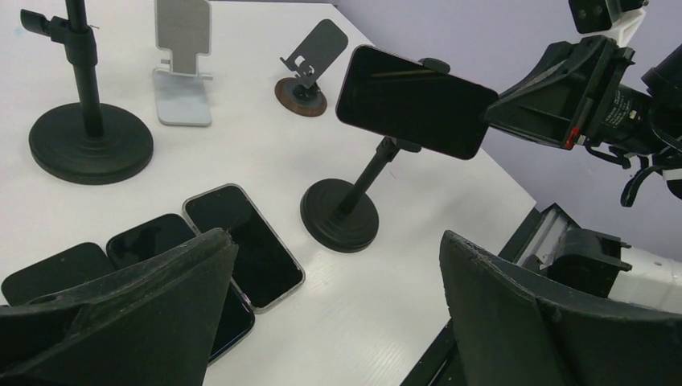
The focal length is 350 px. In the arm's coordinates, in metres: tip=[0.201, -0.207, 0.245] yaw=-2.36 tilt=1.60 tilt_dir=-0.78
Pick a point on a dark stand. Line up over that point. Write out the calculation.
Dark stand: at (91, 142)
Going straight down, the gripper lands at: (232, 371)
Offset right in the image ≈ -0.198 m
Offset up in the image ≈ 0.199 m
Image right, in the arm's axes = (cos(yaw), sin(yaw)) = (cos(-2.36), sin(-2.36)) = (-0.710, -0.704)
Image up, in the arm's axes = (-sin(yaw), cos(yaw)) = (0.704, -0.710)
Move = offset right · image right + offset up · image up = -0.198 · (-0.710, -0.704) + 0.199 · (0.704, -0.710) = (0.281, -0.002) m
New position = tip + move = (0.201, -0.207) + (0.281, -0.002) = (0.482, -0.209) m
Distance to move = √(0.281² + (-0.002)²) = 0.281 m
Lined up to begin with (within 0.02 m)? 0.281 ≥ 0.02, so no
